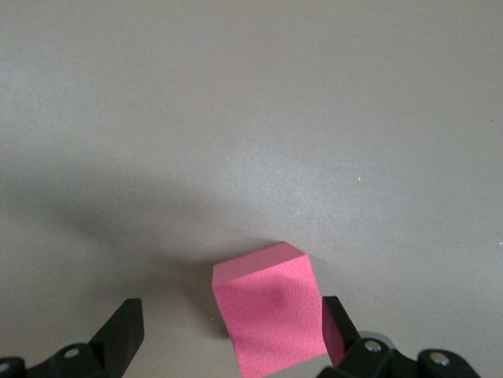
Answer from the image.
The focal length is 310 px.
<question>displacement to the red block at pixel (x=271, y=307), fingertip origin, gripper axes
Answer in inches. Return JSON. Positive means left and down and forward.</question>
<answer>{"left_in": -0.9, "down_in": 0.6, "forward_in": 0.8}</answer>
